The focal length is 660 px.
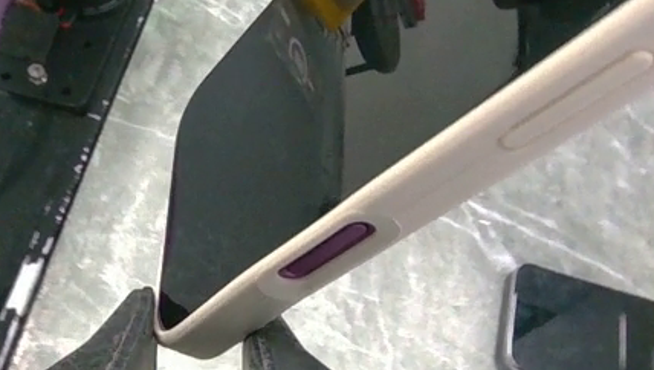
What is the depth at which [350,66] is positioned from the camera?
0.109 meters

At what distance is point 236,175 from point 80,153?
303 mm

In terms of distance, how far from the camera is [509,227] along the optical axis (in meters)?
0.435

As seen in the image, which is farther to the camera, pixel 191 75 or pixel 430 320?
pixel 191 75

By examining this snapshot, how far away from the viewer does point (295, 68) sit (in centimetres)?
12.5

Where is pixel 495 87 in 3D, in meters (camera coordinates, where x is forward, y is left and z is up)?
(0.080, -0.019, 0.011)

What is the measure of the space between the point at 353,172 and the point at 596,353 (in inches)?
13.63

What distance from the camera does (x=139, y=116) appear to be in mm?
420

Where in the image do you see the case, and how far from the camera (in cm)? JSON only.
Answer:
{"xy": [219, 326], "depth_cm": 11.6}

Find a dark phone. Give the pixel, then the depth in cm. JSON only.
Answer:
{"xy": [633, 355], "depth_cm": 39.7}

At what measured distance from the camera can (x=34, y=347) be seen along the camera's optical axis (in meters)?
0.333

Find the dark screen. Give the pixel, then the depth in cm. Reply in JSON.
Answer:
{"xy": [259, 172], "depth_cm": 11.9}

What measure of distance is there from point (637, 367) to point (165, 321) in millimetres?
347

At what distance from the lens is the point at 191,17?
1.547ft

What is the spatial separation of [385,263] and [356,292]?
0.089 feet

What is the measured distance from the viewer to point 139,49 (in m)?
0.447

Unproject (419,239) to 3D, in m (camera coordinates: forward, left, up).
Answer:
(0.417, -0.055, -0.034)

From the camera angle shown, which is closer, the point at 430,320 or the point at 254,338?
the point at 254,338

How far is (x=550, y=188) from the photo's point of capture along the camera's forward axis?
0.457 metres

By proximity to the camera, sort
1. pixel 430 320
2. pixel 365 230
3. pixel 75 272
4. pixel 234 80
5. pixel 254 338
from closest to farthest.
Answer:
pixel 365 230 → pixel 254 338 → pixel 234 80 → pixel 75 272 → pixel 430 320
